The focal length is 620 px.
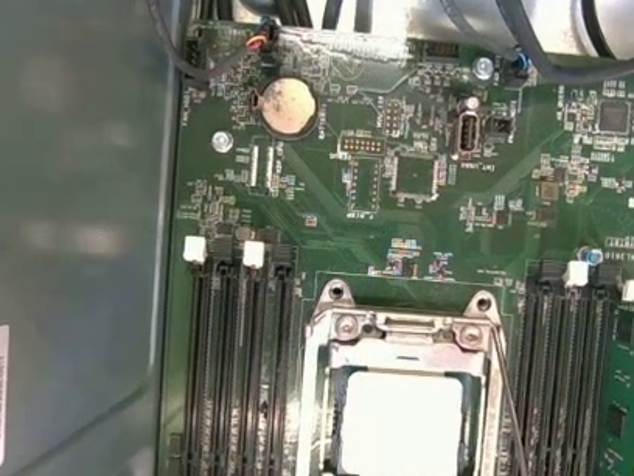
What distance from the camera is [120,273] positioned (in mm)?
198

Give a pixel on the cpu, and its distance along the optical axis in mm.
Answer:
[403, 425], 224 mm

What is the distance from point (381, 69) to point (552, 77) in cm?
6.3

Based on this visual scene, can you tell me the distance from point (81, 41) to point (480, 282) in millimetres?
154

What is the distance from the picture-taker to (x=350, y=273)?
234 mm

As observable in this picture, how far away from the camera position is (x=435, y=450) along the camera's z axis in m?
0.224

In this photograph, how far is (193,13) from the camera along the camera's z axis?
0.805 feet

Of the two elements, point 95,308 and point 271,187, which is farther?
point 271,187

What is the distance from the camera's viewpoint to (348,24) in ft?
0.821

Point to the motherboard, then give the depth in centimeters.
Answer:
(397, 201), 23.3 centimeters

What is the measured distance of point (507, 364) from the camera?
22.8cm

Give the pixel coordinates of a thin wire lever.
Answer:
[515,434]

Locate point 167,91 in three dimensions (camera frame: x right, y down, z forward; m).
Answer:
(-0.053, -0.053, 0.231)

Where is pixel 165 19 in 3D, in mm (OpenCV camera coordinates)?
(-52, -75, 222)

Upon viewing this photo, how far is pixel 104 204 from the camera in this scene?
18.3cm

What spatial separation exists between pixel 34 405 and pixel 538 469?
17.8cm

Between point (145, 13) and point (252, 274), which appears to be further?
point (252, 274)

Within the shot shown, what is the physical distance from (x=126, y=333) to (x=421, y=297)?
10.6cm

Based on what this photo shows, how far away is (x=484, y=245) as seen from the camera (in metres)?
0.231

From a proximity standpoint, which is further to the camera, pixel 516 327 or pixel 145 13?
pixel 516 327
